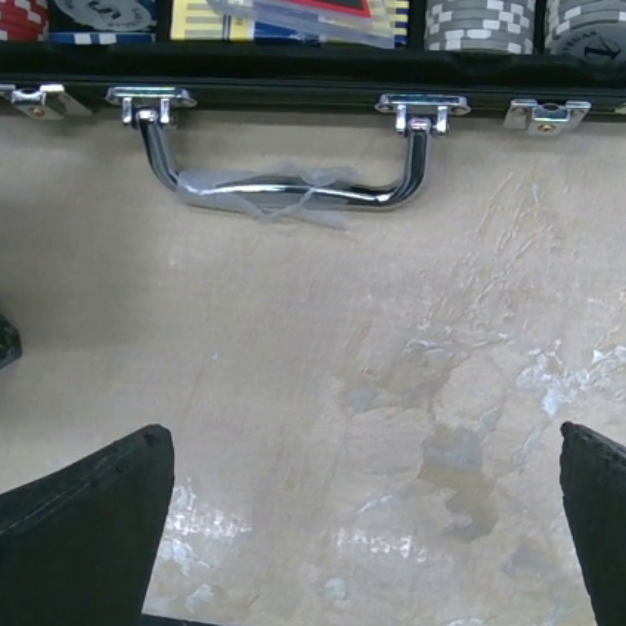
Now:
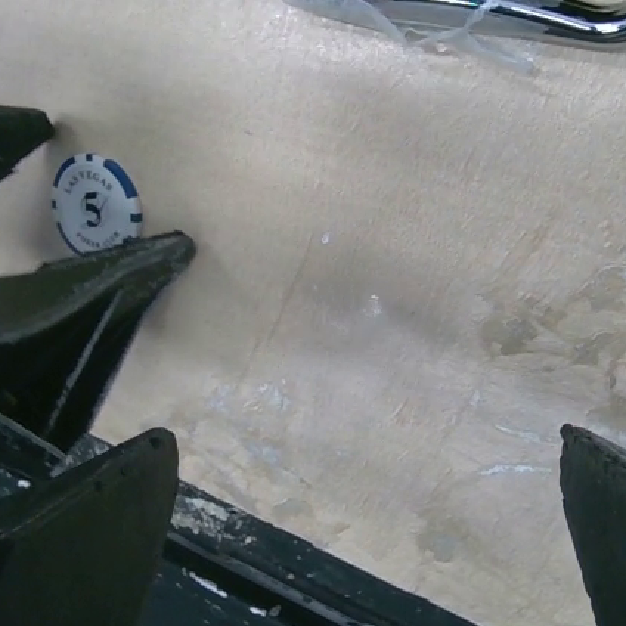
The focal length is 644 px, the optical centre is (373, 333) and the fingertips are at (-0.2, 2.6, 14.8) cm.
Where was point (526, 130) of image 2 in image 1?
[345, 262]
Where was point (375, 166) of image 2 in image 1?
[247, 299]
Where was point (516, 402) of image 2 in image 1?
[372, 447]
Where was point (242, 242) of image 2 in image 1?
[149, 372]
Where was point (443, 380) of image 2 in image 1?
[317, 444]
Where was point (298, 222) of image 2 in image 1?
[192, 347]
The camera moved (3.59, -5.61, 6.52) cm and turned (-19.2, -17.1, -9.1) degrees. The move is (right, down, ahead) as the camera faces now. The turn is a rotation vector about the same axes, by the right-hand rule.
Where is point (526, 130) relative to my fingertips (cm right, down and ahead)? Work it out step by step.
In image 1: (345, 262)
Lens distortion: small
Without the rotation = (345, 262) rotated by (19.2, 17.1, 9.1) degrees = (582, 30)
Shift in y = 30 - 130 = -100 px
Pixels from centre = 30 - 333 = -303 px
Depth = (focal length · move down - pixels from centre · move ahead) / shift = (644 · (-5.61) - (-303) · 6.52) / (-100) = (-3612.84 - (-1975.56)) / (-100) = -1637.28 / (-100) = 16.4 cm
Right of the camera = (x - centre x) · depth / focal length = (526 - 373) · 16.4 / 644 = 3.9 cm
Down from the camera = (y - centre y) · depth / focal length = (130 - 333) · 16.4 / 644 = -5.2 cm
From the fingertips = (right, down, depth) - fingertips = (3.9, -5.2, 16.4) - (-0.2, 2.6, 14.8) = (4.1, -7.8, 1.6) cm
Between the fingers? no
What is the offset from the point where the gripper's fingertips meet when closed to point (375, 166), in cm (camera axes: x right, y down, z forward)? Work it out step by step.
In image 1: (247, 299)
Lens distortion: small
Without the rotation = (247, 299) rotated by (19.2, 17.1, 9.1) degrees = (466, 65)
Shift in y = 65 - 166 = -101 px
Pixels from centre = 65 - 333 = -268 px
Depth = (focal length · move down - pixels from centre · move ahead) / shift = (644 · (-5.61) - (-268) · 6.52) / (-101) = (-3612.84 - (-1747.36)) / (-101) = -1865.48 / (-101) = 18.5 cm
Right of the camera = (x - centre x) · depth / focal length = (375 - 373) · 18.5 / 644 = 0.1 cm
Down from the camera = (y - centre y) · depth / focal length = (166 - 333) · 18.5 / 644 = -4.8 cm
From the fingertips = (right, down, depth) - fingertips = (0.1, -4.8, 18.5) - (-0.2, 2.6, 14.8) = (0.3, -7.4, 3.7) cm
Between the fingers? no
